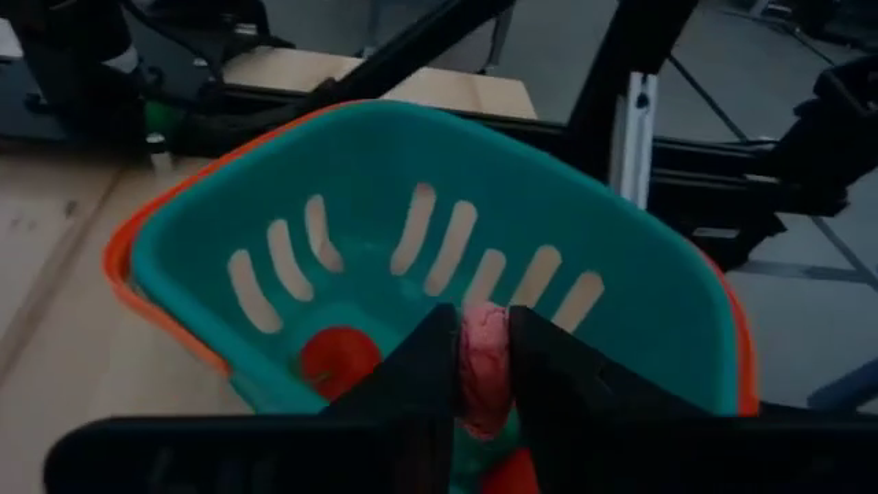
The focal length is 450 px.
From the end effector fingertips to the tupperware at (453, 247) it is 6.3 inches.
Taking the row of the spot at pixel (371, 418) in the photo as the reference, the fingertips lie above it.
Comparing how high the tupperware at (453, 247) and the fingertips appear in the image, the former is higher.
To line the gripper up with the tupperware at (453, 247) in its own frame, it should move 0.2 inches to the left and 1.3 inches down.
